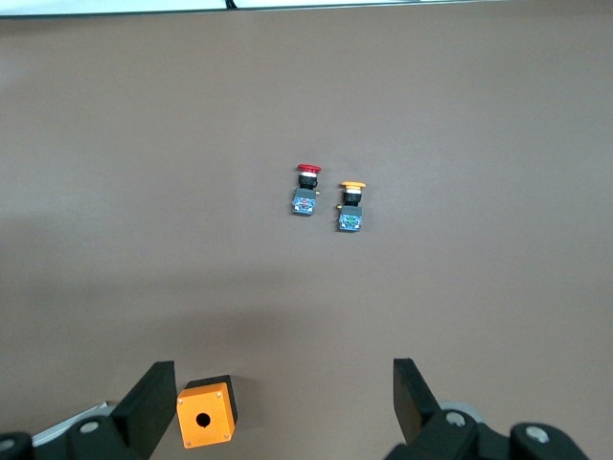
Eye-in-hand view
How far does the camera sit from point (x=94, y=321), in cm? Number only. Answer: 61.0
Quick sanity check: point (x=261, y=200) more than 140 centimeters out from the camera? True or false? Answer: False.
What's the range from the camera to point (x=339, y=90), in cm? Number only. Answer: 60.2
need distance point (x=250, y=173) to point (x=246, y=240)
Use cm. Number only. Answer: 10.8
How far off is point (x=530, y=239) from whoever took this picture, in cm? Number only. Answer: 60.9
